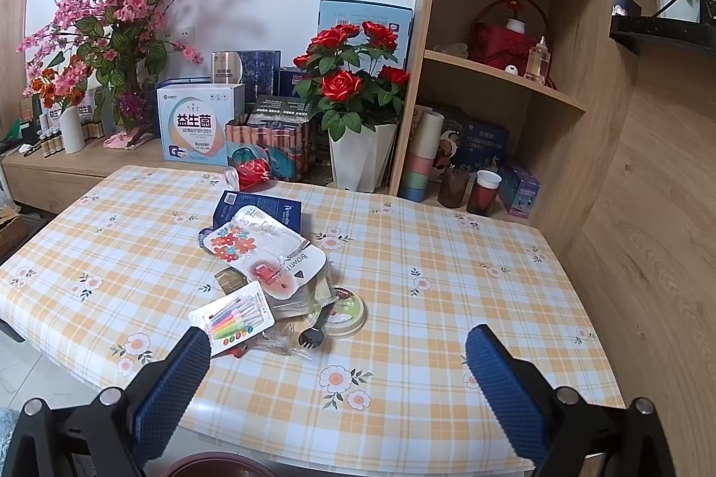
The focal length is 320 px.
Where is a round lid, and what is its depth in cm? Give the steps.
Location: (345, 319)
Endpoints: (331, 310), (365, 319)
Span in pixels = sqrt((365 - 331)^2 + (319 - 310)^2) = 35 px
Actual span ≈ 4.7 cm
Depth = focal length * actual span / span in pixels = 320 * 4.7 / 35 = 43.0 cm
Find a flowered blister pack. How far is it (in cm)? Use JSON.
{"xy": [274, 256], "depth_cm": 43.6}
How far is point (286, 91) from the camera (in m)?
0.884
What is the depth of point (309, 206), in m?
0.672
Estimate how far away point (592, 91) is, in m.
0.495
